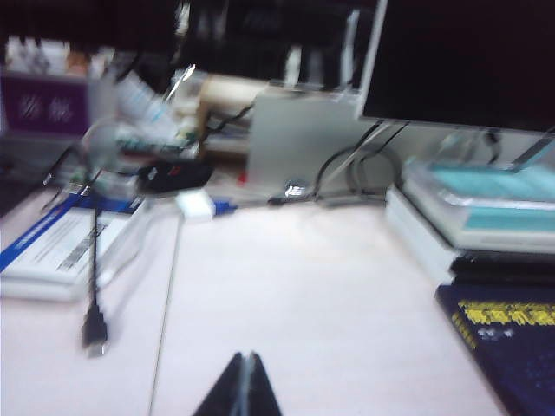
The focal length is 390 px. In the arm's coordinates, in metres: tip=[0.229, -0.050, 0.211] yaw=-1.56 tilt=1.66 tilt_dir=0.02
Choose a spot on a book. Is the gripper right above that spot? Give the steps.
Book: at (512, 347)
Where the gripper would land: below the picture
Error right in the picture ≈ 0.244 m
Error up in the picture ≈ 0.225 m
Picture right, in the arm's axes = (cos(yaw), sin(yaw)) = (cos(-1.56), sin(-1.56)) = (0.011, -1.000)
Picture up, in the arm's axes = (-sin(yaw), cos(yaw)) = (1.000, 0.011)
Move = error right × picture right + error up × picture up = 0.244 × (0.011, -1.000) + 0.225 × (1.000, 0.011) = (0.228, -0.242) m
Target = tip + move = (0.229, -0.050) + (0.228, -0.242) = (0.457, -0.292) m
Distance to move = √(0.228² + (-0.242)²) = 0.332 m
Lined up (within 0.02 m)? 0.332 ≥ 0.02, so no
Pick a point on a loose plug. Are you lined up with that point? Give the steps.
Loose plug: at (93, 334)
Where the gripper would land: below the picture
Error right in the picture ≈ -0.144 m
Error up in the picture ≈ 0.200 m
Picture right, in the arm's axes = (cos(yaw), sin(yaw)) = (cos(-1.56), sin(-1.56)) = (0.011, -1.000)
Picture up, in the arm's axes = (-sin(yaw), cos(yaw)) = (1.000, 0.011)
Move = error right × picture right + error up × picture up = -0.144 × (0.011, -1.000) + 0.200 × (1.000, 0.011) = (0.198, 0.146) m
Target = tip + move = (0.229, -0.050) + (0.198, 0.146) = (0.427, 0.096) m
Distance to move = √(0.198² + 0.146²) = 0.246 m
Lined up (within 0.02 m)? 0.246 ≥ 0.02, so no
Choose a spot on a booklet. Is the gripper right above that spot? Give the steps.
Booklet: at (62, 251)
Where the gripper would land: below the picture
Error right in the picture ≈ -0.221 m
Error up in the picture ≈ 0.301 m
Picture right, in the arm's axes = (cos(yaw), sin(yaw)) = (cos(-1.56), sin(-1.56)) = (0.011, -1.000)
Picture up, in the arm's axes = (-sin(yaw), cos(yaw)) = (1.000, 0.011)
Move = error right × picture right + error up × picture up = -0.221 × (0.011, -1.000) + 0.301 × (1.000, 0.011) = (0.299, 0.224) m
Target = tip + move = (0.229, -0.050) + (0.299, 0.224) = (0.528, 0.174) m
Distance to move = √(0.299² + 0.224²) = 0.374 m
Lined up (within 0.02 m)? 0.374 ≥ 0.02, so no
